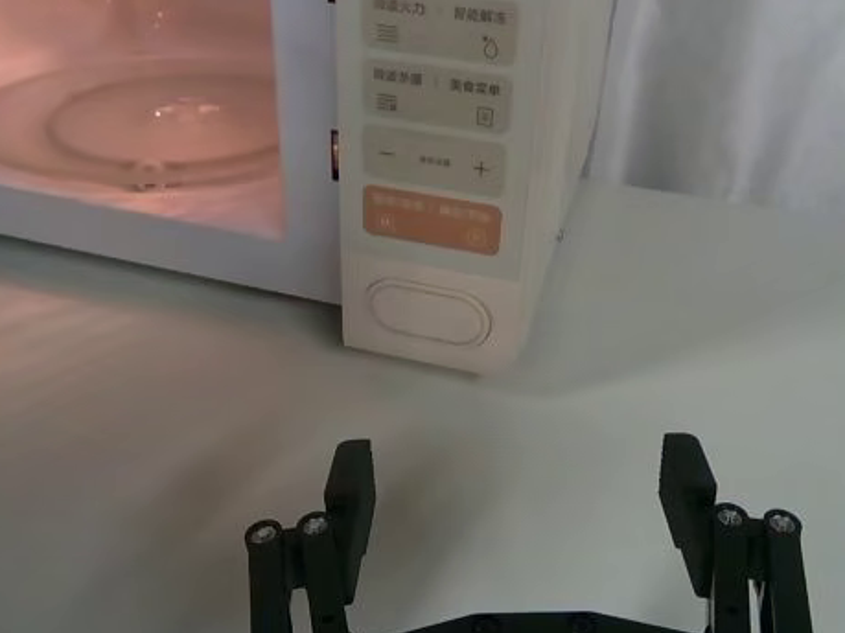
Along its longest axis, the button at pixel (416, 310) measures 6 cm.
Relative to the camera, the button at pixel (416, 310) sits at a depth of 32 cm.
